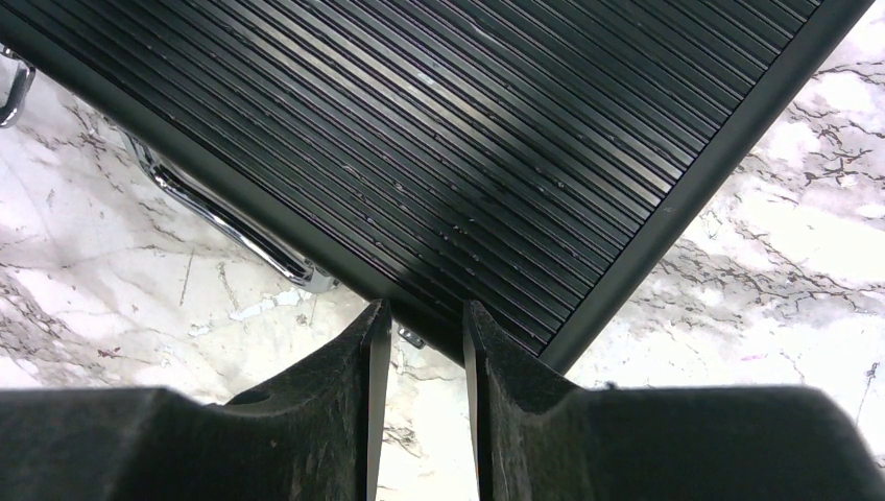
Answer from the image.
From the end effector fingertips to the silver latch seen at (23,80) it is 24 centimeters.
